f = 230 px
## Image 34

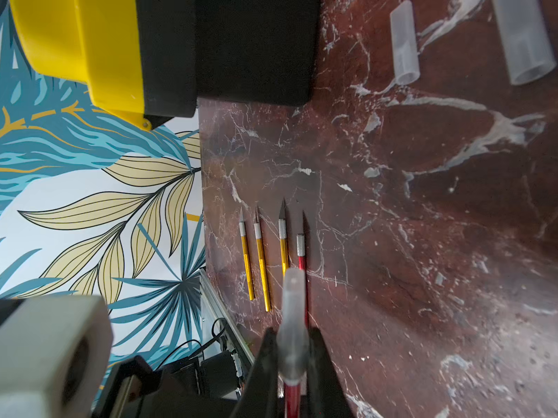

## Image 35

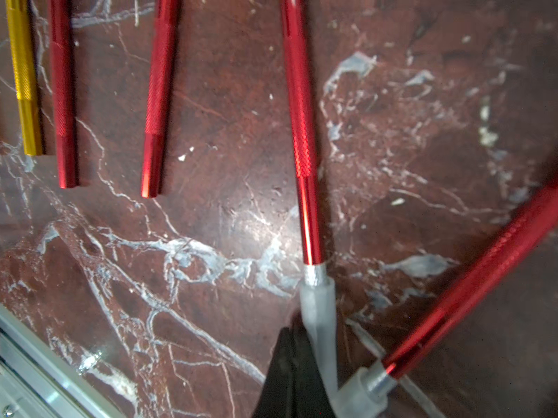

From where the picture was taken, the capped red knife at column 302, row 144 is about 77 mm away.
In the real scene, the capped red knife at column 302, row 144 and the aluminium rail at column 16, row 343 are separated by 283 mm, point to point.
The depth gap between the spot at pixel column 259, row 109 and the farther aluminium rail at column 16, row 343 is 117 mm.
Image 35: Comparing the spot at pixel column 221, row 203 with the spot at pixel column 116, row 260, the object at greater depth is the spot at pixel column 116, row 260.
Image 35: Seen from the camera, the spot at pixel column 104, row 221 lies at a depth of 134 mm.
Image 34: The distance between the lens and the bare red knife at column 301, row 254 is 241 mm.
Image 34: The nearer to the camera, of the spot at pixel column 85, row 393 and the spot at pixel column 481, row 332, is the spot at pixel column 85, row 393.
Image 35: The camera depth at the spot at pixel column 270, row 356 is 106 mm.
